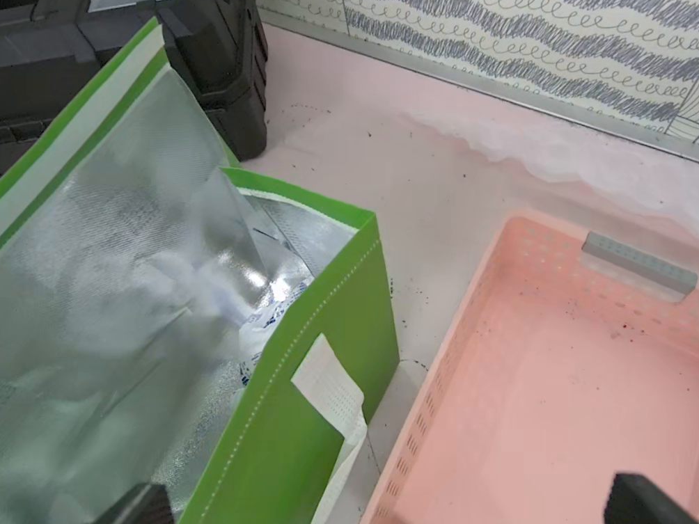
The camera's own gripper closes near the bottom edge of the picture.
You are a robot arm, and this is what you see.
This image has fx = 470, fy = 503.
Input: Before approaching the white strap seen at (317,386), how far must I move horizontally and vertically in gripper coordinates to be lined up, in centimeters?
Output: left: 3.5, down: 8.3
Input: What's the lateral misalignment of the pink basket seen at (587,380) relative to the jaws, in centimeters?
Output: right: 17.0
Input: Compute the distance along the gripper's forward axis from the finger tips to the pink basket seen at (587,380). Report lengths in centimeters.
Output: 24.2
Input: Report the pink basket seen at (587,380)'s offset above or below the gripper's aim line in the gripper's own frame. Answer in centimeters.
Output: down: 19.0
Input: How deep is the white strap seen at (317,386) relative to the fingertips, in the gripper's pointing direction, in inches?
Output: 4.7
